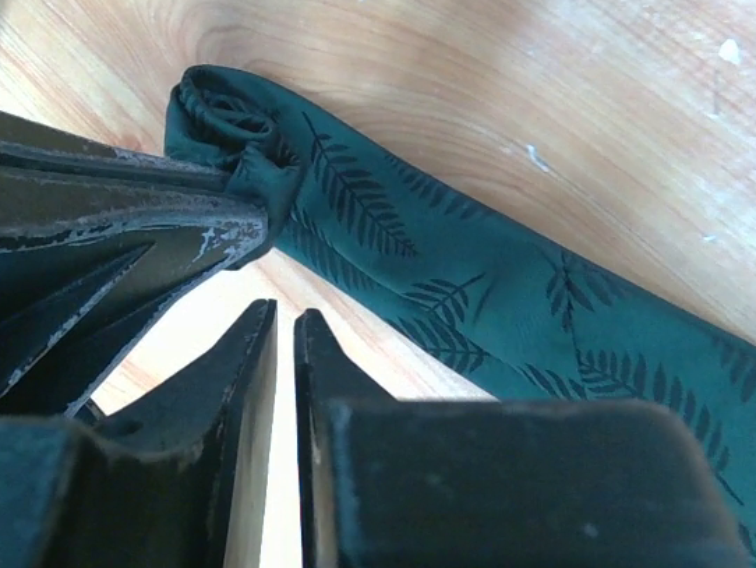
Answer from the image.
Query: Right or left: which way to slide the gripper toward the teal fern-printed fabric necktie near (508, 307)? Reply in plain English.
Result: In this image, the teal fern-printed fabric necktie near (508, 307) sits on the gripper's right.
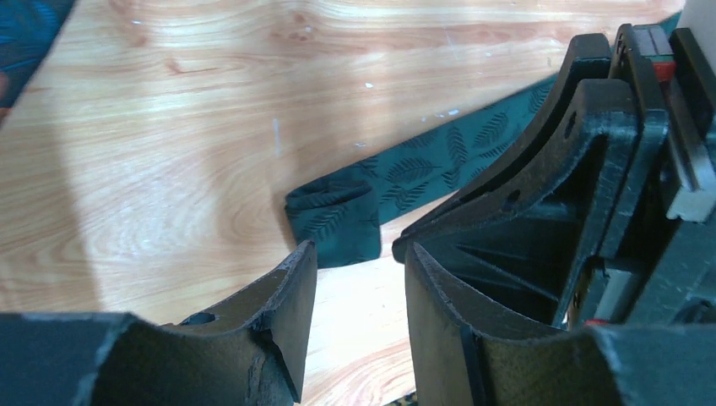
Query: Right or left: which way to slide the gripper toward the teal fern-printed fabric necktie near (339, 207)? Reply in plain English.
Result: In this image, the teal fern-printed fabric necktie near (339, 207) sits on the gripper's left.
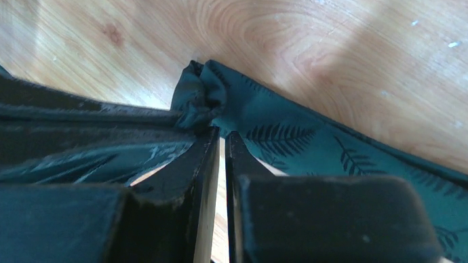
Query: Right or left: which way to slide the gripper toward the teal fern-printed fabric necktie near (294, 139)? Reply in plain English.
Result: In this image, the teal fern-printed fabric necktie near (294, 139) sits on the gripper's right.
